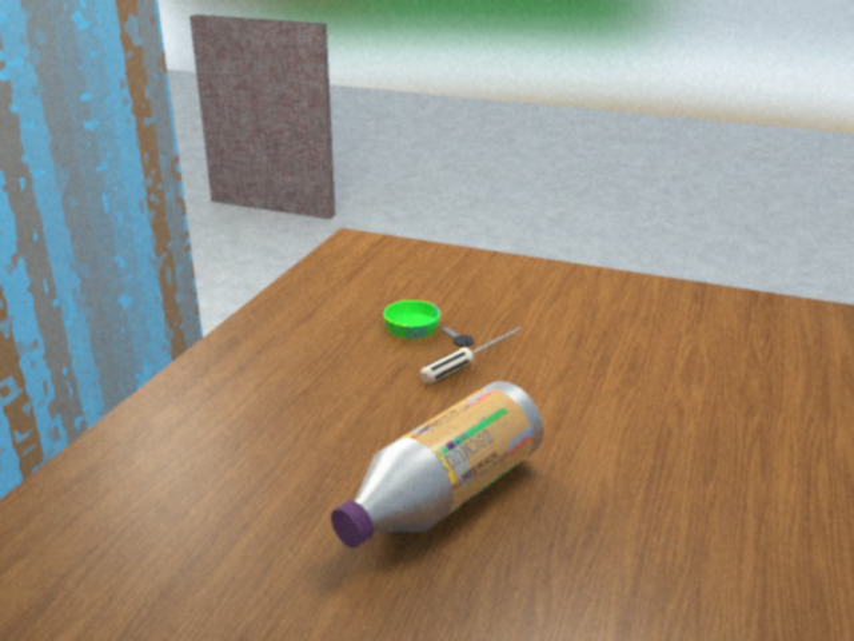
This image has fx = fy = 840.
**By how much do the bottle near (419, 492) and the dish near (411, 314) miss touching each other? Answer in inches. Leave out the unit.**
7.0

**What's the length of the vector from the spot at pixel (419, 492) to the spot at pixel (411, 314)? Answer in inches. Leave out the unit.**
14.3

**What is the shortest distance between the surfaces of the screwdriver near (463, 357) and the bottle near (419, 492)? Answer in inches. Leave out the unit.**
3.4

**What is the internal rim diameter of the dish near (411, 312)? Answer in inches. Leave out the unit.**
2.3

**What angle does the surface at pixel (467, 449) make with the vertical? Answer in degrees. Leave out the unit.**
47

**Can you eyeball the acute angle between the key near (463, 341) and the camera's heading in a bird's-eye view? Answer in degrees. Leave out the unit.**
26

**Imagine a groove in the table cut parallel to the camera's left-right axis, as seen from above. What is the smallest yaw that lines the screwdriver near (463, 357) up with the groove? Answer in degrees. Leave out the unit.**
44

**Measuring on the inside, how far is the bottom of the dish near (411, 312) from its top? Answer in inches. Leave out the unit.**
0.6

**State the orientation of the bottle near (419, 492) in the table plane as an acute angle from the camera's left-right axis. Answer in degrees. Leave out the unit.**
47

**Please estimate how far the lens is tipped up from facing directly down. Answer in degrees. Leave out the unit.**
62

